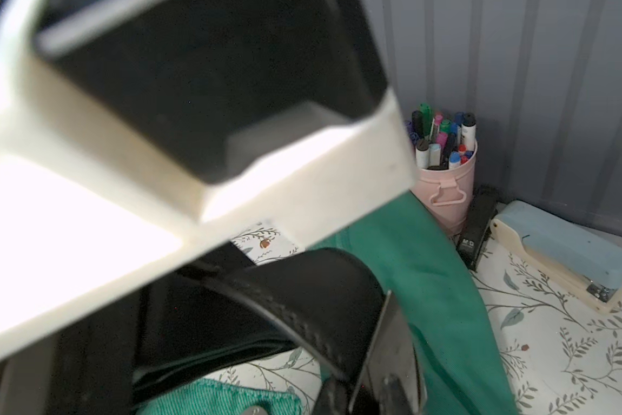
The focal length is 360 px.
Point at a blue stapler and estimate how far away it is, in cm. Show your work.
Pixel: (584, 264)
Edges: (547, 275), (579, 226)
Size in pixels = √((579 - 547)² + (275 - 226)²) = 59 px
True size ≈ 6.6 cm
Distance from the camera = focal length · true size / size in pixels = 360 · 6.6 / 59 = 40.3 cm
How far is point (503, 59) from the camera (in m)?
0.420
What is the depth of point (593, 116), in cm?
40.7
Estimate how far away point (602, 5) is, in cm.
34.3
